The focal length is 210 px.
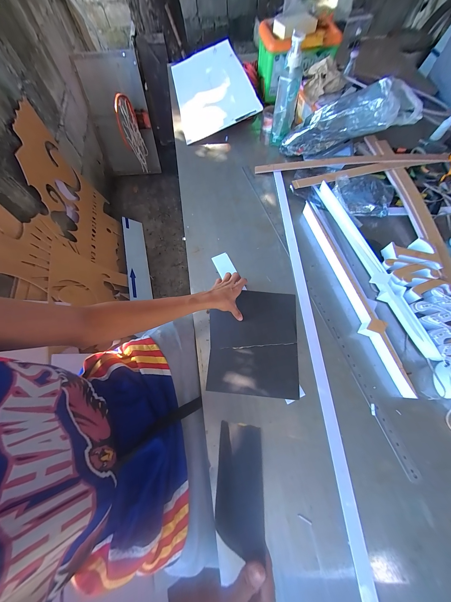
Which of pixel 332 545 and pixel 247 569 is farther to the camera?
pixel 332 545

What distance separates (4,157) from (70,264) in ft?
1.589

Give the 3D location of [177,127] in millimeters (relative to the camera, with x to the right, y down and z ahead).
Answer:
(-217, -789, 944)

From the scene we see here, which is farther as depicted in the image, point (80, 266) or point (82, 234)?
point (82, 234)

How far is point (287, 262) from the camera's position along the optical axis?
648 millimetres

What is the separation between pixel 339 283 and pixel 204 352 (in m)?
0.449

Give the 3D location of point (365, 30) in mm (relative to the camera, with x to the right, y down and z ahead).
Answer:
(827, -1596, 1224)

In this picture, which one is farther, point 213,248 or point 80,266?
point 80,266

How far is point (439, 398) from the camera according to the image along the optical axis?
0.491 m

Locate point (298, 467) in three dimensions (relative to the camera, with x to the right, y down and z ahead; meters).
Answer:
(0.163, 0.370, 0.459)

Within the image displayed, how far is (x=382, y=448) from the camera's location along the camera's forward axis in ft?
1.560

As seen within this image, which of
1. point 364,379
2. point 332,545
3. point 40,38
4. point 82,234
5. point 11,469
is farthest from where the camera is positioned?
point 40,38

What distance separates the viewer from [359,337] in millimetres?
559

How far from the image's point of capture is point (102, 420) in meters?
0.337

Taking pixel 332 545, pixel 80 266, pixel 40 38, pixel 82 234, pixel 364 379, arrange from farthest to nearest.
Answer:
pixel 40 38 > pixel 82 234 > pixel 80 266 > pixel 364 379 > pixel 332 545

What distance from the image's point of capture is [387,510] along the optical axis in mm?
448

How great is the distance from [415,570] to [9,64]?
2309 millimetres

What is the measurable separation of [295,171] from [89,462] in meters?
0.973

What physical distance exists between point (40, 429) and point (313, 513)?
52.0 centimetres

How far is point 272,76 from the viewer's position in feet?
2.901

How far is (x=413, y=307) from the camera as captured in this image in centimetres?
55.2

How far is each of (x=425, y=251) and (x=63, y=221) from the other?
5.240 feet

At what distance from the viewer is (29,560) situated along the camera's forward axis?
173 millimetres
